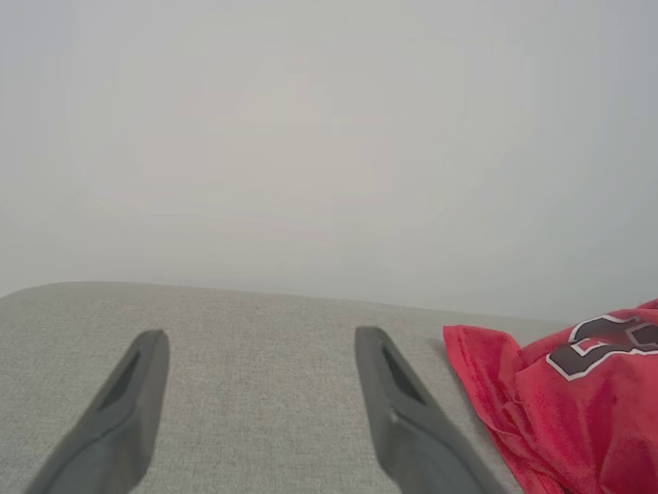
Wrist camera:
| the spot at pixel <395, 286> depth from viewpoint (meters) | 0.709 |
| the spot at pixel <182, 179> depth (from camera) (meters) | 0.596 |
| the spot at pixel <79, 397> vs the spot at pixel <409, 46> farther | spot at pixel <409, 46> |
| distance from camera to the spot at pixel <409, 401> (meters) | 0.079 |
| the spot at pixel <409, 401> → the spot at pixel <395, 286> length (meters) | 0.637 |
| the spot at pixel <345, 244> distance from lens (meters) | 0.668 |
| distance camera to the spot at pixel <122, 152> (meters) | 0.569 |
